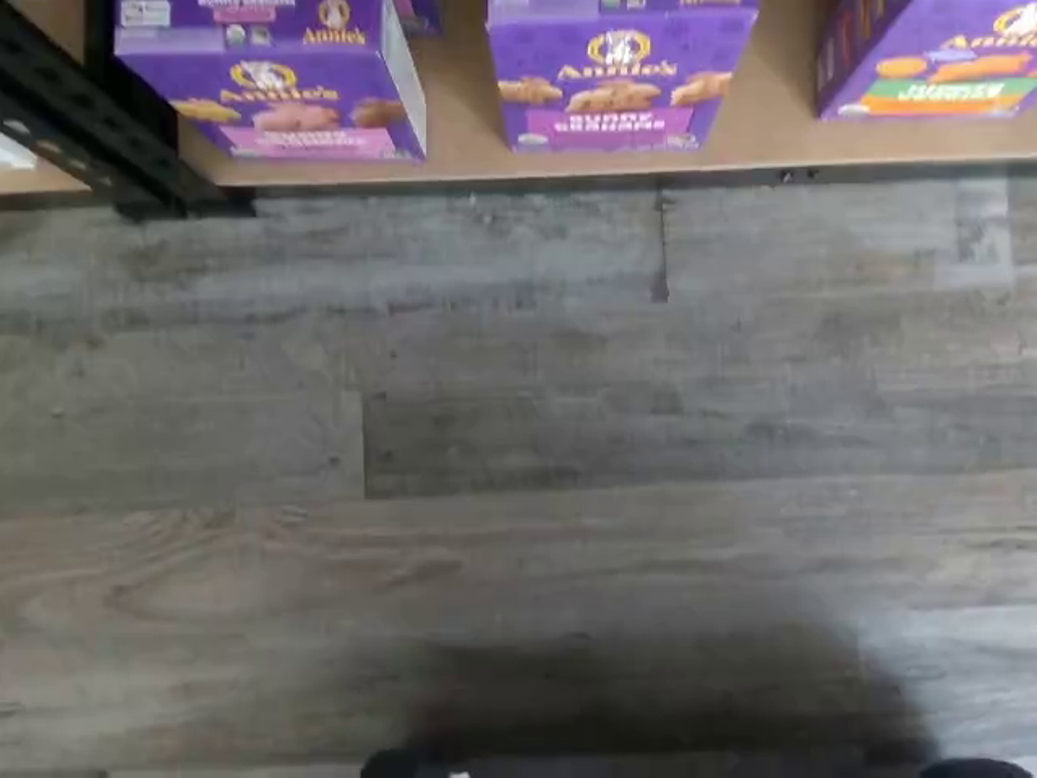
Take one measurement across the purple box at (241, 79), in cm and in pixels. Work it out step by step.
True size ≈ 16.0 cm
Opposite edges: (145, 79), (417, 79)
Size in pixels = 417 - 145 = 272 px
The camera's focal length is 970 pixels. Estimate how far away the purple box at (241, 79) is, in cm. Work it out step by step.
Depth = focal length · true size / size in pixels = 970 · 16.0 / 272 = 57.1 cm
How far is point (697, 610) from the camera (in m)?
0.734
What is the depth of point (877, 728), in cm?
72.5
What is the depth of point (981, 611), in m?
0.729
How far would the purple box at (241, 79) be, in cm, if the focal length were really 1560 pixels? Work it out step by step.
Depth = focal length · true size / size in pixels = 1560 · 16.0 / 272 = 91.8 cm
